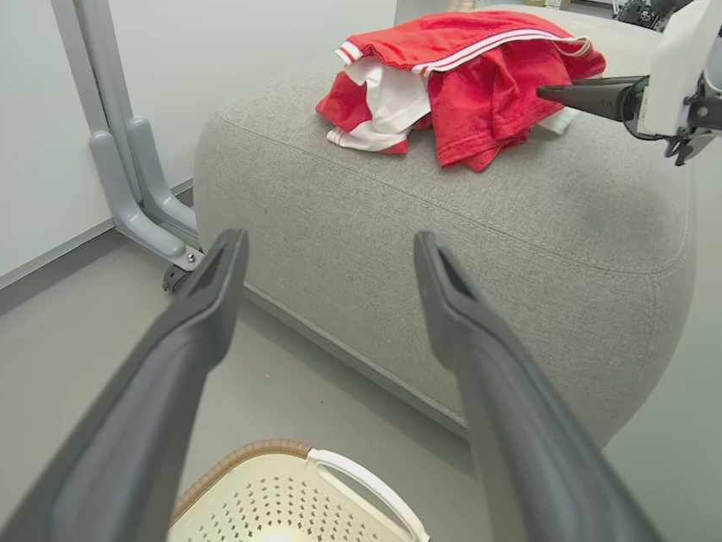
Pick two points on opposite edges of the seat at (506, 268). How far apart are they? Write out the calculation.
Actual size ≈ 52.2 cm
Edges: (195, 197), (687, 310)
Size in pixels = √((687 − 195)² + (310 − 197)²) = 505 px
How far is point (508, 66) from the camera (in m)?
0.374
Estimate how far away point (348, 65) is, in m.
0.365
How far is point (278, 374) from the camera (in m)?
0.590
